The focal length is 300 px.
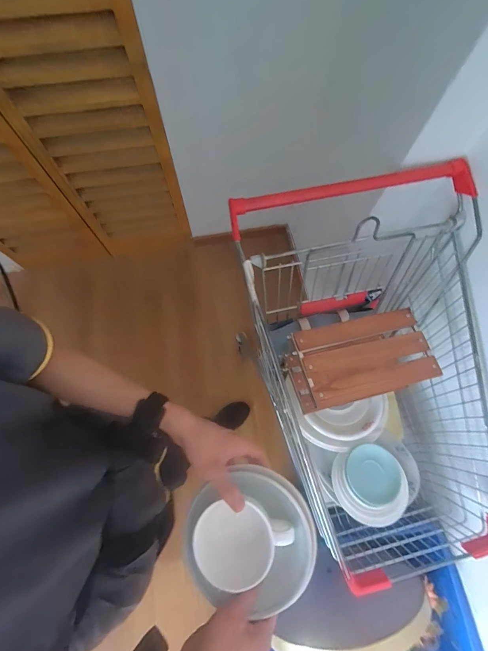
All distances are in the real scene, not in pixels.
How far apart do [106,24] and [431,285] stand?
1.128 m

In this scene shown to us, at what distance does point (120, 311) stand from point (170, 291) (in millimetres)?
346

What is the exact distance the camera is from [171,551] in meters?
1.155

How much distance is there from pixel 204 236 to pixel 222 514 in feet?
4.813

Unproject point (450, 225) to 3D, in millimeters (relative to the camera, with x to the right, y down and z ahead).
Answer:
(450, -218, 654)

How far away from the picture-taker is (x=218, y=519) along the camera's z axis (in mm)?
401

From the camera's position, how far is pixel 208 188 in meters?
1.339

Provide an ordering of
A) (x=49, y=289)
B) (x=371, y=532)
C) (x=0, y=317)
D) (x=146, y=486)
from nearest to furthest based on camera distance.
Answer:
(x=0, y=317)
(x=146, y=486)
(x=371, y=532)
(x=49, y=289)

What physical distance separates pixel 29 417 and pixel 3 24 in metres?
1.111

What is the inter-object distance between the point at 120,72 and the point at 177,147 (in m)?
0.307

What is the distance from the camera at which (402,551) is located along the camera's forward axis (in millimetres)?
700

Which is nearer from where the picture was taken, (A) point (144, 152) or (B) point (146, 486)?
(B) point (146, 486)

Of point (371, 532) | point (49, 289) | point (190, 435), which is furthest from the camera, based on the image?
point (49, 289)

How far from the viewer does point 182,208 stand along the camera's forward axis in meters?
1.476

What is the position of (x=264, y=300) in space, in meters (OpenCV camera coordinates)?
(0.050, -0.061, 0.733)

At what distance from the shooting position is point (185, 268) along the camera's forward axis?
184.4cm

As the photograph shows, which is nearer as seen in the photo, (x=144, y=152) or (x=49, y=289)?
(x=144, y=152)

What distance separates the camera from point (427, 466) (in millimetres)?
868

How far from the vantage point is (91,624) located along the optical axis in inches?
14.75

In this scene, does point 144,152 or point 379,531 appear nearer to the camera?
point 379,531

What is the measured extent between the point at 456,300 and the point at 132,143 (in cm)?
118.1

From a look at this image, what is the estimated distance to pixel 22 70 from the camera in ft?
2.845

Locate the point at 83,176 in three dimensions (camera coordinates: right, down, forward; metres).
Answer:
(-0.639, -0.596, 1.199)
